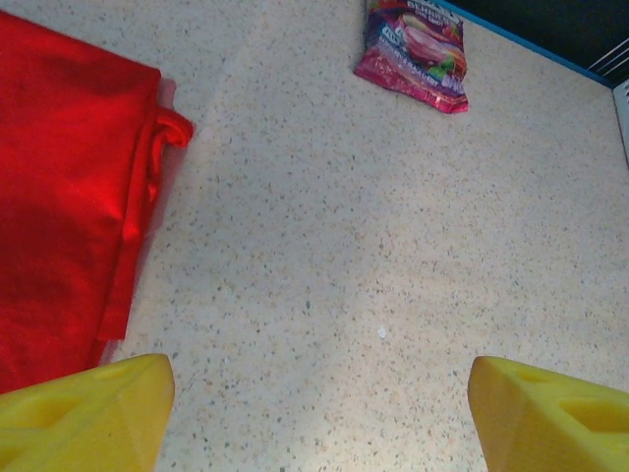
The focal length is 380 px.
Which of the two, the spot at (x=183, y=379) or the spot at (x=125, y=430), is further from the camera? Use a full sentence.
Comparing the spot at (x=125, y=430) and the spot at (x=183, y=379), the more distant object is the spot at (x=183, y=379).
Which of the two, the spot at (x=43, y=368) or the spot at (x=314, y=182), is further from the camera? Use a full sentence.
Comparing the spot at (x=314, y=182) and the spot at (x=43, y=368), the more distant object is the spot at (x=314, y=182).
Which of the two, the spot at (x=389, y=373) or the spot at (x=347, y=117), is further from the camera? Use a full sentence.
Comparing the spot at (x=347, y=117) and the spot at (x=389, y=373), the more distant object is the spot at (x=347, y=117).
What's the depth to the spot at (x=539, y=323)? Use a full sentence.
The spot at (x=539, y=323) has a depth from the camera of 36.3 cm.
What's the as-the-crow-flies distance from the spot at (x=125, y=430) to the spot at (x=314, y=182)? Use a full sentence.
Taking depth into account, the spot at (x=125, y=430) and the spot at (x=314, y=182) are 25.8 cm apart.
